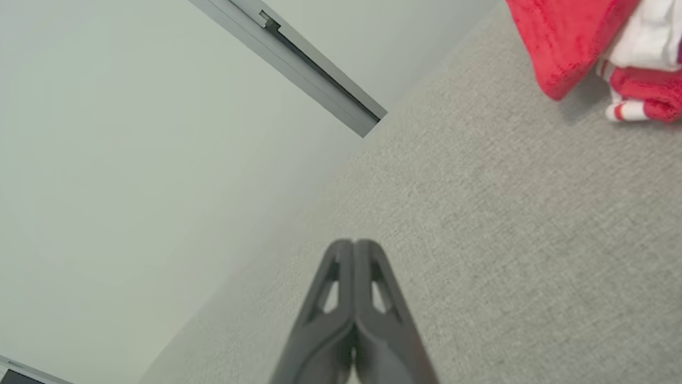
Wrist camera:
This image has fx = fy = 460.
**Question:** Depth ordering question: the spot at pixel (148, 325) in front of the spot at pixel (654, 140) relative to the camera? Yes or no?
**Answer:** No

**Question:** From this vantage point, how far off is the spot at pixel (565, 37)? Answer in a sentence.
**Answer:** The spot at pixel (565, 37) appears at a camera distance of 22.0 cm.

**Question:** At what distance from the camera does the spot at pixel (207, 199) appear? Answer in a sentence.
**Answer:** From where the picture was taken, the spot at pixel (207, 199) is about 87.3 cm away.

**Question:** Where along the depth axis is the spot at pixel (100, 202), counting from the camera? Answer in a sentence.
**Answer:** The camera's distance to the spot at pixel (100, 202) comes out to 87.2 cm.

